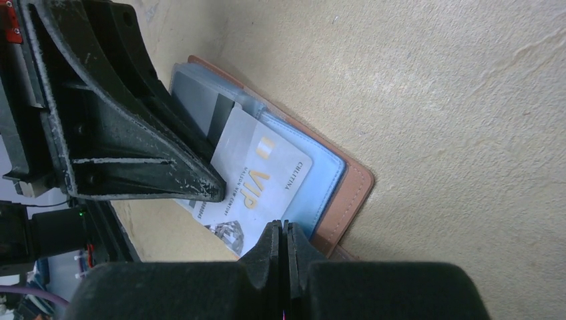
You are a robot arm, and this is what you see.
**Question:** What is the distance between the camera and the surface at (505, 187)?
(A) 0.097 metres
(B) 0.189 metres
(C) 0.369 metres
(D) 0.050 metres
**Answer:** (A) 0.097 metres

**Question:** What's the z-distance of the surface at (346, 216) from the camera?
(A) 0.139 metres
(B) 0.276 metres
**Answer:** (A) 0.139 metres

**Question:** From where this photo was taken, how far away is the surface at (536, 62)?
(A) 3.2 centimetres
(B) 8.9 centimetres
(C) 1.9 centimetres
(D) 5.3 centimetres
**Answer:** (B) 8.9 centimetres

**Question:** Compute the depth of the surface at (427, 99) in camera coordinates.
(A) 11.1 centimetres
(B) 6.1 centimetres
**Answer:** (A) 11.1 centimetres

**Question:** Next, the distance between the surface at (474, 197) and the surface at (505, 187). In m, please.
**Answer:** 0.010 metres.

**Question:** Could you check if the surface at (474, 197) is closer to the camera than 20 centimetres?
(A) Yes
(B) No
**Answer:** (A) Yes

